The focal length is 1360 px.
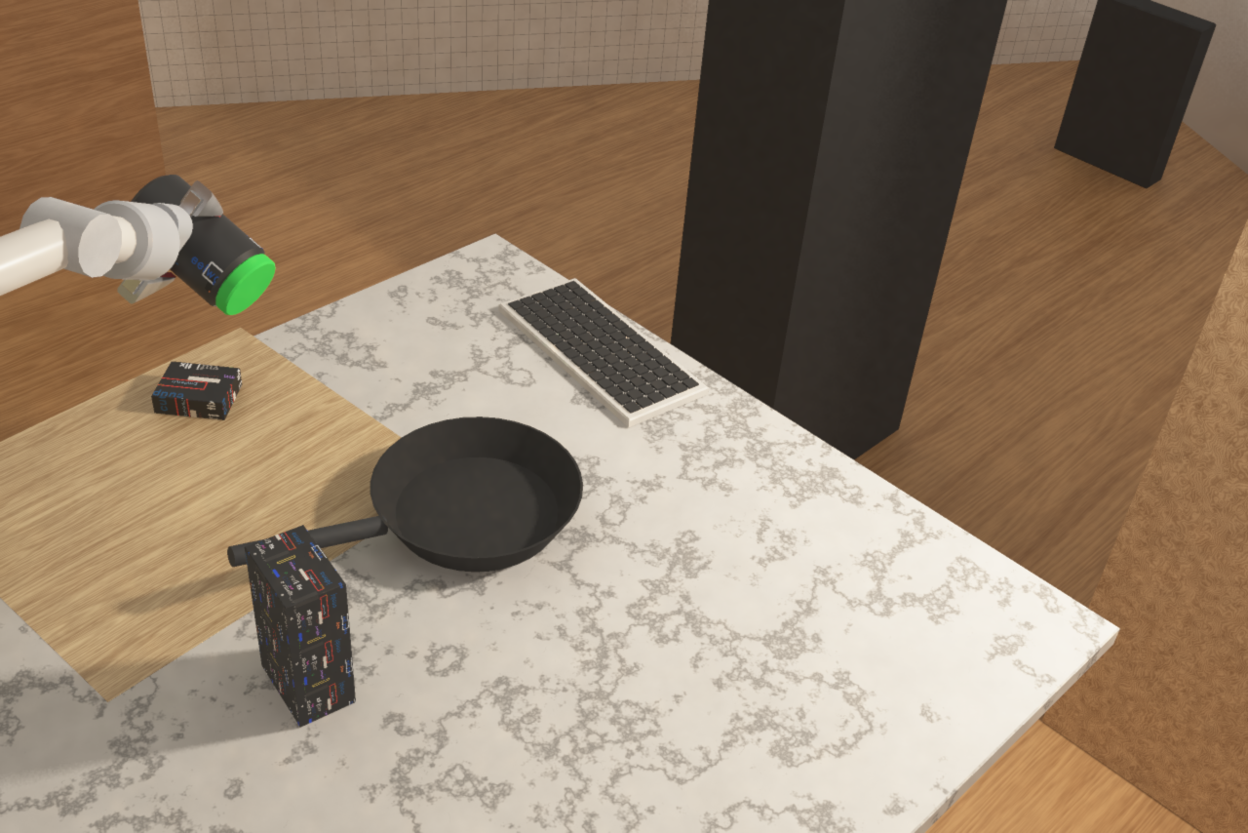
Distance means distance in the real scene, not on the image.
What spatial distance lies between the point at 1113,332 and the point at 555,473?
89.36 inches

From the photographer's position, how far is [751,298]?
2.478m

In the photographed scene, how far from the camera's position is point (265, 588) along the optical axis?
124.5 centimetres

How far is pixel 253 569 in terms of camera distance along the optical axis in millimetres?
1259

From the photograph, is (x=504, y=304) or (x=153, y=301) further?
(x=153, y=301)

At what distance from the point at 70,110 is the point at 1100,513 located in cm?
256.0

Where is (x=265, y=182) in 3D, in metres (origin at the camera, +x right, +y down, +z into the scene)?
(-0.979, -0.638, 3.708)

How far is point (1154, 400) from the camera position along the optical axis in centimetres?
320.8

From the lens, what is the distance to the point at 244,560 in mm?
1390

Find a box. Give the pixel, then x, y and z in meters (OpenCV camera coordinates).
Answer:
[301,624], at (-0.292, 0.189, 1.231)

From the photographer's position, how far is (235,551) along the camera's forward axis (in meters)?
1.385

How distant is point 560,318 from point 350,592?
0.551 meters

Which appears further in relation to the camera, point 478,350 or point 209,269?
point 478,350

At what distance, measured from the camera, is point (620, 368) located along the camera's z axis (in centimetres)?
177.2

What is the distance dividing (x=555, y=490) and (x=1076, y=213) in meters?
2.766

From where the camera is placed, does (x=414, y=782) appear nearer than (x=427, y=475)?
Yes

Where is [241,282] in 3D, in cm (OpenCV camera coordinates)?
(-38.8, -13.6, 137.5)

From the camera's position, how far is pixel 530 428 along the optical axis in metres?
1.619
